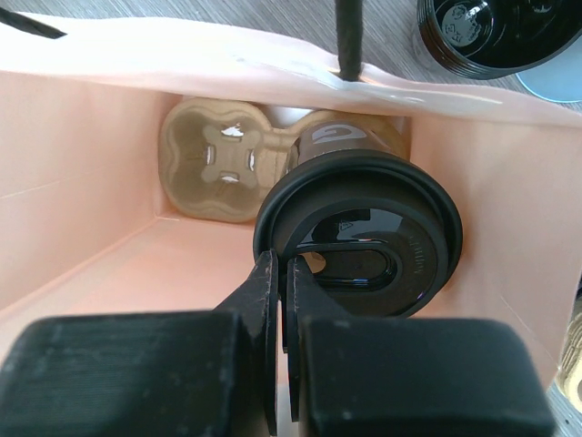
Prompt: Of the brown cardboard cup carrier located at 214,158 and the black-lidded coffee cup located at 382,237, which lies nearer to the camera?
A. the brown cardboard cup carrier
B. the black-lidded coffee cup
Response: B. the black-lidded coffee cup

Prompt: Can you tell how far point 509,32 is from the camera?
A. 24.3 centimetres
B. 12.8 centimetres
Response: A. 24.3 centimetres

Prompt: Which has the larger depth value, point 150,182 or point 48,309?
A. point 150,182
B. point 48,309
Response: A. point 150,182

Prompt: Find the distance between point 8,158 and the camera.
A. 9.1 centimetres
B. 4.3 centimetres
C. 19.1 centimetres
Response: C. 19.1 centimetres

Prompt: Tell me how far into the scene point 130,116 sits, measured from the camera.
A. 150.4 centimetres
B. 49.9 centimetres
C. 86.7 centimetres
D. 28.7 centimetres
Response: D. 28.7 centimetres

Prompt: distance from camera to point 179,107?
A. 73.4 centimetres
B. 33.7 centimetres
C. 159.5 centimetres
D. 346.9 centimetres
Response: B. 33.7 centimetres

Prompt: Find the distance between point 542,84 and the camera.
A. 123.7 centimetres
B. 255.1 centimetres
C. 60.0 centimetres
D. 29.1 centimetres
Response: D. 29.1 centimetres

